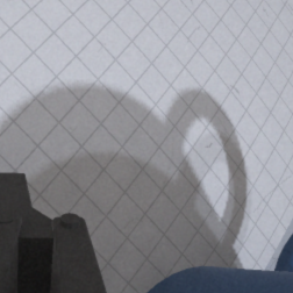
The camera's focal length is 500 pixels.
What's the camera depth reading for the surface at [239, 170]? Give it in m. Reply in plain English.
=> The estimated depth of the surface at [239, 170] from the camera is 0.220 m.
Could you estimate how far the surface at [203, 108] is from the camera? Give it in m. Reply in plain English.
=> The surface at [203, 108] has a depth from the camera of 0.212 m.
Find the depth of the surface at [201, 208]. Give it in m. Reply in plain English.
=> Measured from the camera, the surface at [201, 208] is 0.205 m away.
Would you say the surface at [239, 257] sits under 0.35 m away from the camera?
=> yes
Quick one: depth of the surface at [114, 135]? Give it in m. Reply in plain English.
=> The surface at [114, 135] is at a depth of 0.186 m.
